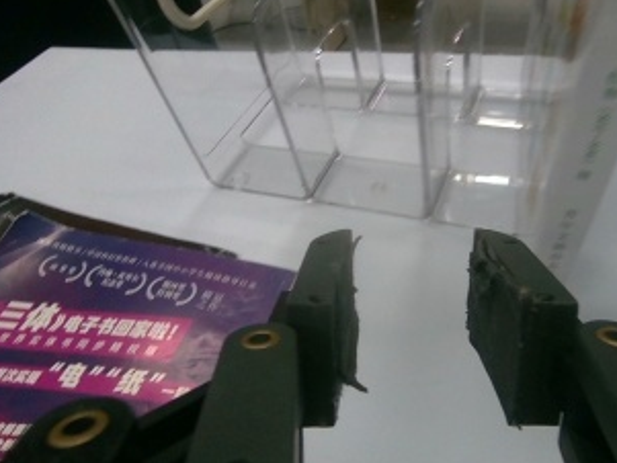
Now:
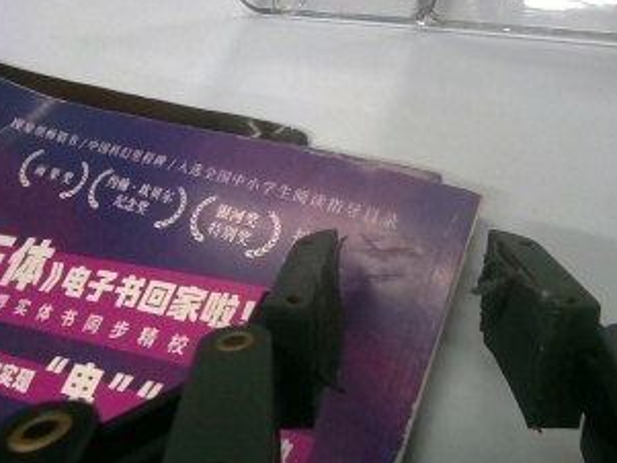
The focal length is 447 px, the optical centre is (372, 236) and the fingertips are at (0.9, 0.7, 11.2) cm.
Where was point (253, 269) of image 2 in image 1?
[180, 311]
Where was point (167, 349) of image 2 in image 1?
[126, 352]
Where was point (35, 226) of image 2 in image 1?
[47, 297]
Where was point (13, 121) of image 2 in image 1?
[38, 239]
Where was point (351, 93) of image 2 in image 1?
[266, 234]
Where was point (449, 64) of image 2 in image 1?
[319, 223]
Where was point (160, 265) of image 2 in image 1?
[127, 312]
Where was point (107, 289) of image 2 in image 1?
[93, 326]
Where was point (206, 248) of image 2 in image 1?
[154, 302]
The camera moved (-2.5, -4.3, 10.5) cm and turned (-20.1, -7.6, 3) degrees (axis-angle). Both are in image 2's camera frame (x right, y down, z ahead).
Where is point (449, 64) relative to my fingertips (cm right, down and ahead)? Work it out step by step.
In image 1: (319, 223)
Lens distortion: small
Without the rotation = (319, 223) rotated by (20.1, 7.6, -3) degrees = (372, 60)
Shift in x = 372 - 449 = -77 px
Pixels from centre = 372 - 372 = 0 px
Depth = (focal length * move right - pixels from centre * move ahead) / shift = (447 * (-2.5) - 0 * 10.5) / (-77) = (-1117.5 - 0) / (-77) = -1117.5 / (-77) = 14.5 cm
Right of the camera = (x - centre x) * depth / focal length = (449 - 372) * 14.5 / 447 = 2.5 cm
Down from the camera = (y - centre y) * depth / focal length = (64 - 236) * 14.5 / 447 = -5.6 cm
From the fingertips = (right, down, depth) - fingertips = (2.5, -5.6, 14.5) - (0.9, 0.7, 11.2) = (1.6, -6.3, 3.3) cm
Is that point where the fingertips would close? no
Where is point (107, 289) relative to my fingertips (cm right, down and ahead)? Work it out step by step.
In image 1: (93, 326)
Lens distortion: small
Without the rotation = (93, 326) rotated by (20.1, 7.6, -3) degrees = (173, 179)
Shift in y = 179 - 289 = -110 px
Pixels from centre = 179 - 236 = -57 px
Depth = (focal length * move down - pixels from centre * move ahead) / shift = (447 * (-4.3) - (-57) * 10.5) / (-110) = (-1922.1 - (-598.5)) / (-110) = -1323.6 / (-110) = 12.0 cm
Right of the camera = (x - centre x) * depth / focal length = (107 - 372) * 12.0 / 447 = -7.1 cm
Down from the camera = (y - centre y) * depth / focal length = (289 - 236) * 12.0 / 447 = 1.4 cm
From the fingertips = (right, down, depth) - fingertips = (-7.1, 1.4, 12.0) - (0.9, 0.7, 11.2) = (-8.0, 0.7, 0.8) cm
Is that point where the fingertips would close? no
